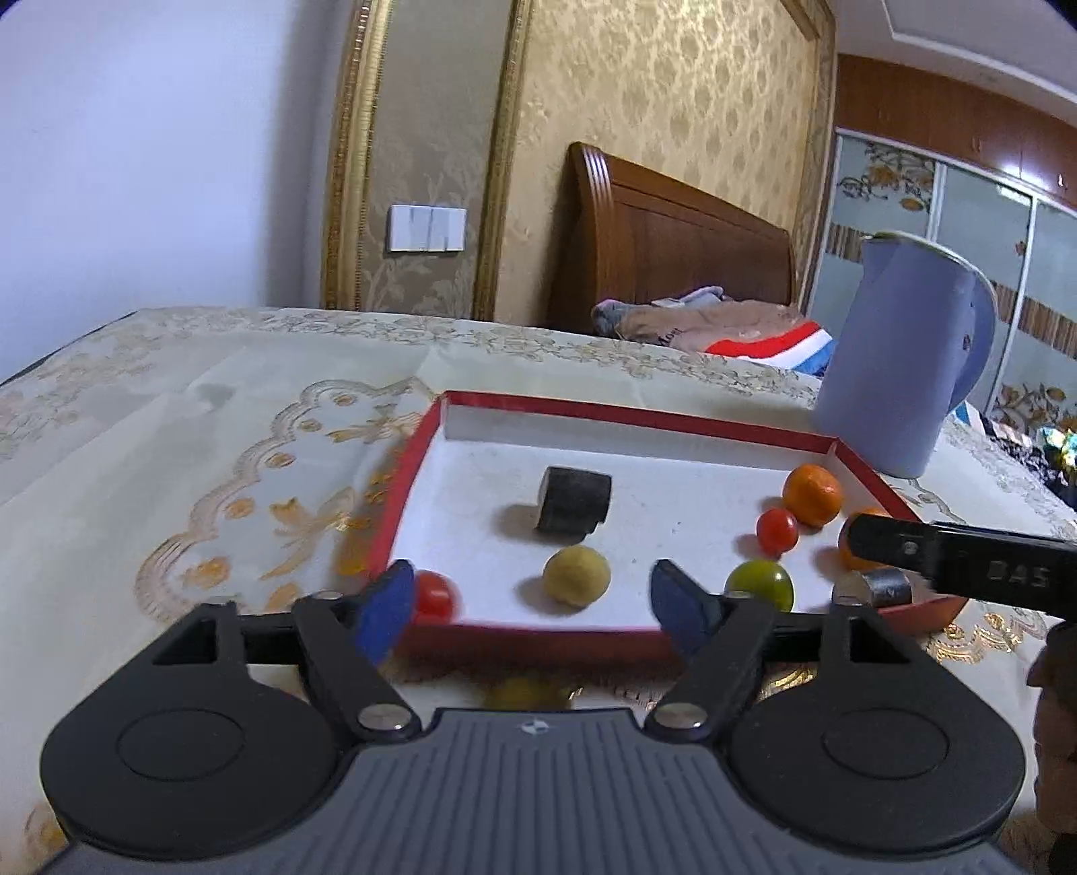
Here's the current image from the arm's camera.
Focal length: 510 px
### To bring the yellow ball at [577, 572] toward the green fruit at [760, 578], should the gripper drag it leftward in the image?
no

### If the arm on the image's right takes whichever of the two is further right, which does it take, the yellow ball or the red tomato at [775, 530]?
the red tomato

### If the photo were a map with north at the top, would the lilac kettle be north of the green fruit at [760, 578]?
yes

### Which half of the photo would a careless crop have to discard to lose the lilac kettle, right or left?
right

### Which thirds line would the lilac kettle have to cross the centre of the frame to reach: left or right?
left

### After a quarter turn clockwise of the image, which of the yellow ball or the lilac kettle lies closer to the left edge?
the yellow ball

